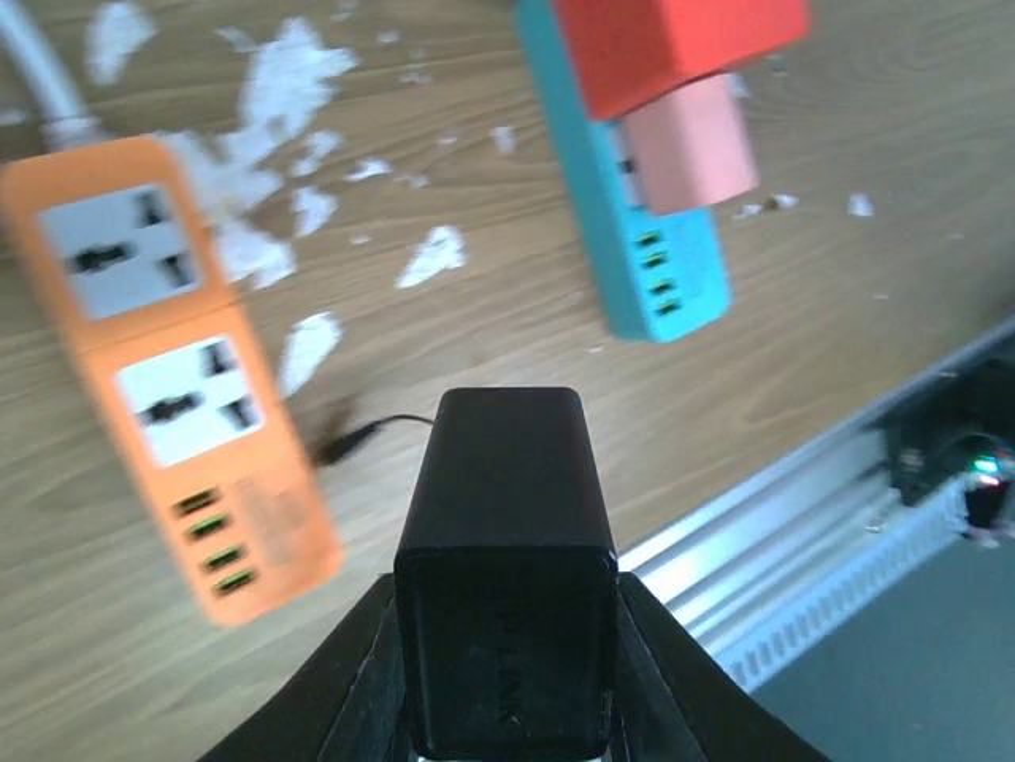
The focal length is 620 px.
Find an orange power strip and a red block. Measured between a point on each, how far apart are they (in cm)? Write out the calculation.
Orange power strip: pixel (107, 229), depth ≈ 18.4 cm
Red block: pixel (636, 48), depth ≈ 20.9 cm
Difference in the image plane ≈ 17.7 cm
Depth difference = 20.9 - 18.4 = 2.5 cm
Distance = √(difference in the image plane² + depth difference²) = √(17.7² + 2.5²) = 17.9 cm
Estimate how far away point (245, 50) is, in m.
0.221
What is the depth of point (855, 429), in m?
0.392
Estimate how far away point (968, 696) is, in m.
0.483
